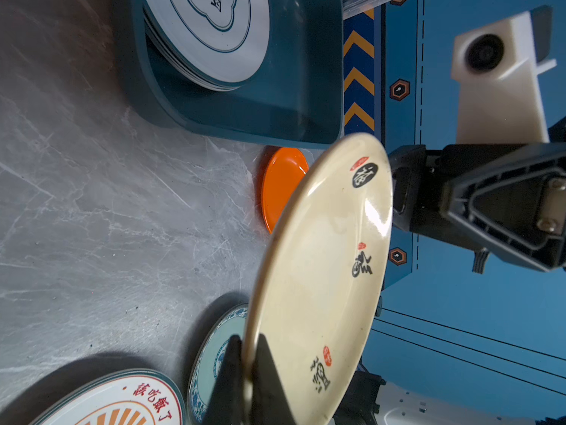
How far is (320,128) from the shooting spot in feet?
1.46

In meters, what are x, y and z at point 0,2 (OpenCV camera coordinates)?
(-0.183, -0.128, 0.135)

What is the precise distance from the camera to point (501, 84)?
18.2 cm

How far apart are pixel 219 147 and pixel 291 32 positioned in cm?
24.5

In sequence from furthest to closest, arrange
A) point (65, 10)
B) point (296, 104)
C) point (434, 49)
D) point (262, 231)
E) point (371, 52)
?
point (371, 52)
point (434, 49)
point (296, 104)
point (262, 231)
point (65, 10)

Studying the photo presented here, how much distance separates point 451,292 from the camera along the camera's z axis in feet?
2.24

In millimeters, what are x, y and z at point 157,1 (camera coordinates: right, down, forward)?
(-105, -165, 193)

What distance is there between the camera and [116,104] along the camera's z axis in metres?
0.20

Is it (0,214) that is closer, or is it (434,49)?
(0,214)

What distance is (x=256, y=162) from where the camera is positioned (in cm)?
36.7

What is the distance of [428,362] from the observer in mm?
740

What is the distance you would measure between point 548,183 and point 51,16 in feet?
1.08

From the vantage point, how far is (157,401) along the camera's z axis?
0.24 meters

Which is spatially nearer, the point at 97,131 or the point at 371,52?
the point at 97,131

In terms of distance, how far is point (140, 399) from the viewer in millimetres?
230

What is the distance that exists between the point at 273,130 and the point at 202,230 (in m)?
0.18

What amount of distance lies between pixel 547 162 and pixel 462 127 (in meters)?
0.07

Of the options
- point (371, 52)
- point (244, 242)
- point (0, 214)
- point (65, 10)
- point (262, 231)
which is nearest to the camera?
point (0, 214)

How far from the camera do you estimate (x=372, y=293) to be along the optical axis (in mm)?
196

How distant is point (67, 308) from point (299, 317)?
0.18m

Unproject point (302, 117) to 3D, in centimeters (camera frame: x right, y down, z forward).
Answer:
(3.0, -15.8, 45.3)

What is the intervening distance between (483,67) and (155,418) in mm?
389

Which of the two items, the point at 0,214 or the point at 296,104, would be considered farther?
the point at 296,104
